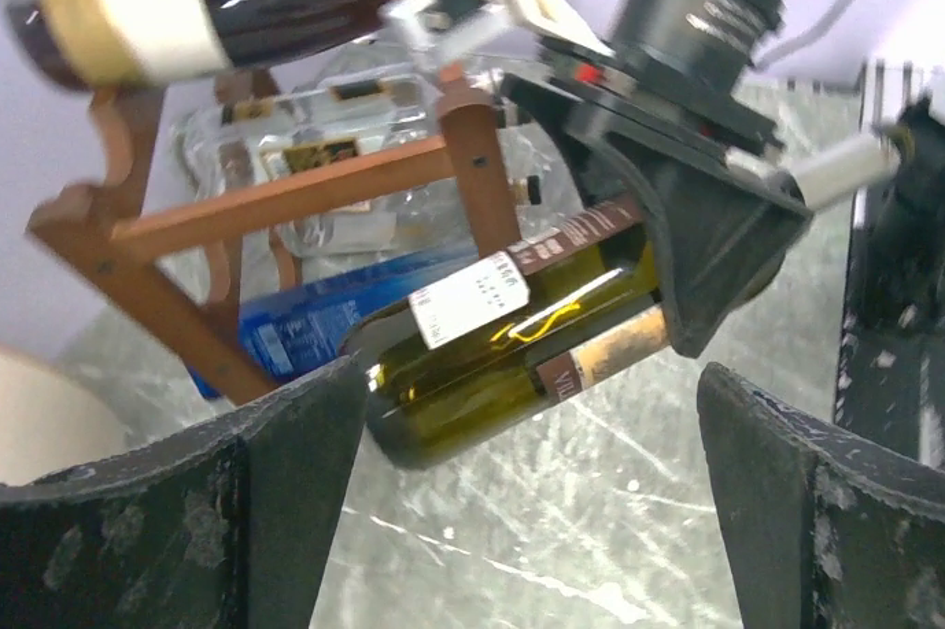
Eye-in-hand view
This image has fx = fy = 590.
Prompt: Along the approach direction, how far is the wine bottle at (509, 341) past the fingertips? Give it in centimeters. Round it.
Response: about 6 centimeters

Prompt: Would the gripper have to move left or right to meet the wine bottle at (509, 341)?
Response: left

